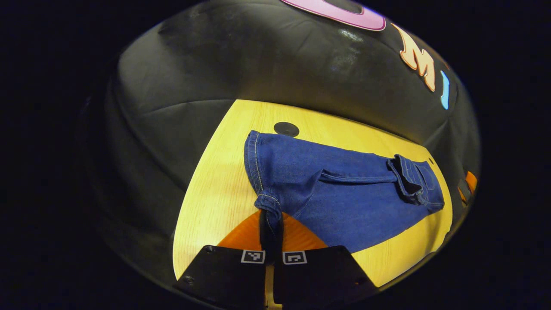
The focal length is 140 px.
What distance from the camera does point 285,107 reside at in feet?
1.176

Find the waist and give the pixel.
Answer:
(413, 178)

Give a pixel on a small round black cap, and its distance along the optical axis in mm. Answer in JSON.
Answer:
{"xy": [286, 128], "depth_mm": 288}

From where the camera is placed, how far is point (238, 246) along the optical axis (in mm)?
72

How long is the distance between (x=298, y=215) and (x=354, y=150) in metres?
0.223

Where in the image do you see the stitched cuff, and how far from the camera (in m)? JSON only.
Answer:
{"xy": [269, 202], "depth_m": 0.137}

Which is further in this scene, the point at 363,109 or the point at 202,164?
the point at 363,109

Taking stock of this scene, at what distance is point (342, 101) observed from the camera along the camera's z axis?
32.8 cm

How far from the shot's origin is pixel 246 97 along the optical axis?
1.101 feet

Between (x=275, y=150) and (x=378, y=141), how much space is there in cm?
34.2

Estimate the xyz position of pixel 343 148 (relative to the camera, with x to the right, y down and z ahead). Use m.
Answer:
(0.149, -0.021, 0.274)

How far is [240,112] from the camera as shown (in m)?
0.309

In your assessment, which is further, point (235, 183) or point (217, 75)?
point (217, 75)

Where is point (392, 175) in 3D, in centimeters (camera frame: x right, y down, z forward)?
(25.7, 4.6, 21.8)

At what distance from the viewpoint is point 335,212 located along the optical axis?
0.155 m

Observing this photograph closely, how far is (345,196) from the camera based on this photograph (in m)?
0.177

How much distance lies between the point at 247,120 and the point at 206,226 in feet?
0.803

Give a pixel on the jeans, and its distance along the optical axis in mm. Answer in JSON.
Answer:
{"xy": [344, 193], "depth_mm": 180}

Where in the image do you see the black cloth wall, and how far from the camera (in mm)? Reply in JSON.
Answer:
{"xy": [241, 64], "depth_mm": 242}

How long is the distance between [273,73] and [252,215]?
0.323 meters

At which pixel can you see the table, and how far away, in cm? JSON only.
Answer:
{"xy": [215, 202], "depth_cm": 15.2}

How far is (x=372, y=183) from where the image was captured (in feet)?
0.666

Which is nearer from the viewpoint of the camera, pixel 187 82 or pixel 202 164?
pixel 202 164
